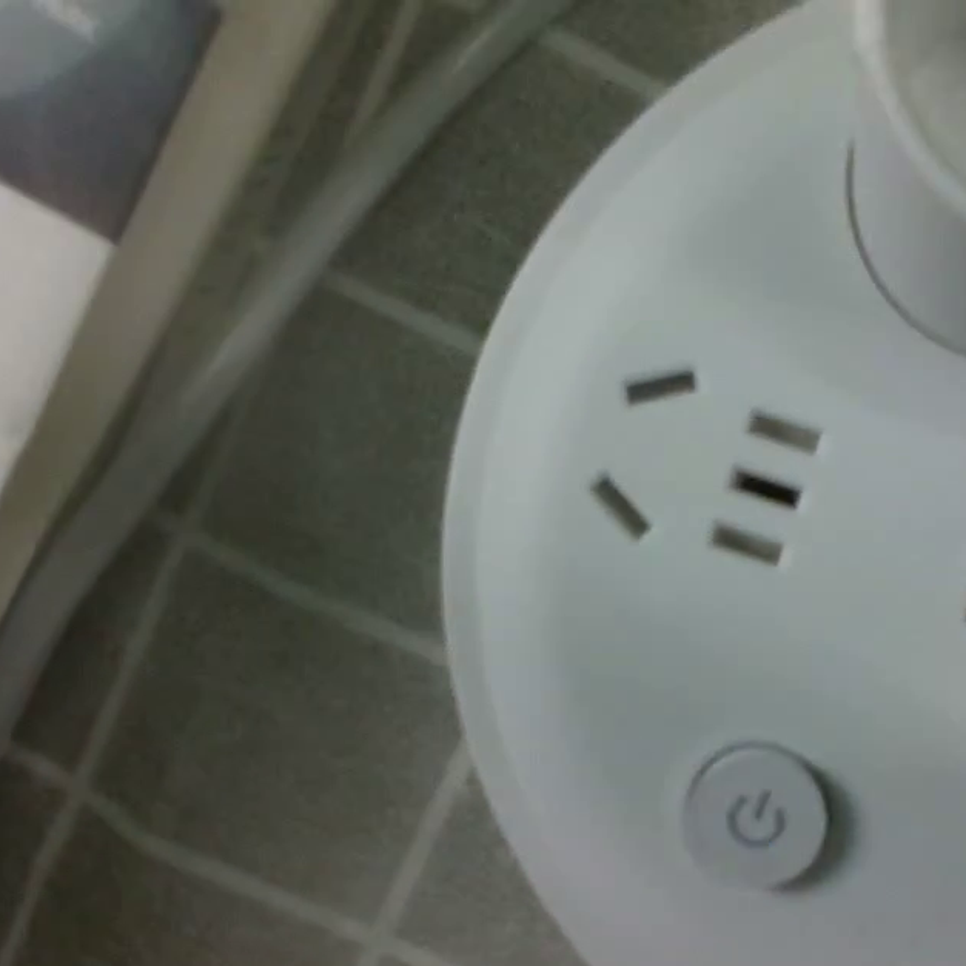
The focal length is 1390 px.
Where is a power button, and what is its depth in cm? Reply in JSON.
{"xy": [757, 811], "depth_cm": 15.0}
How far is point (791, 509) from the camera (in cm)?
14.8
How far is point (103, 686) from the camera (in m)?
0.190
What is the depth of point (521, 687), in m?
0.156
